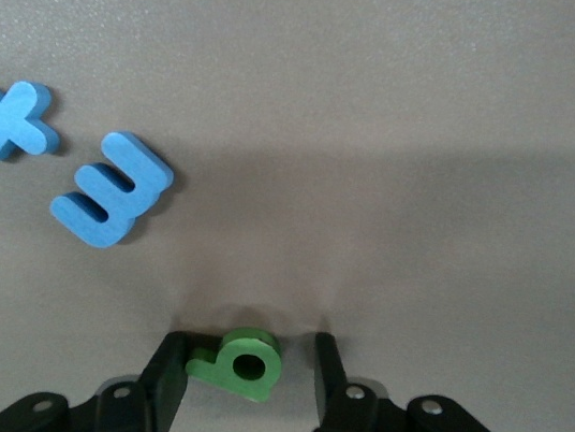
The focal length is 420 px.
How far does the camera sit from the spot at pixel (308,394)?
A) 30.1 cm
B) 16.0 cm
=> B)
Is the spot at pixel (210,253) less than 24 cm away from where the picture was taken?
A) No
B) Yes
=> B)
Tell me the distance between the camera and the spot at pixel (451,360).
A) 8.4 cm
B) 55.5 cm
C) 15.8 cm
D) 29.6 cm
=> C)
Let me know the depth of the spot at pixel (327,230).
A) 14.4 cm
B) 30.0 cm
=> A)
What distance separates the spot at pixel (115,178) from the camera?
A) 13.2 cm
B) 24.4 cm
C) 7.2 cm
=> A)
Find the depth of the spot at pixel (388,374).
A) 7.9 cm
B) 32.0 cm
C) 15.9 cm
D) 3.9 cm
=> C)
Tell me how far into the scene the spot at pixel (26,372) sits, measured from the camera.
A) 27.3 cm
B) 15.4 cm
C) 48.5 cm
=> B)
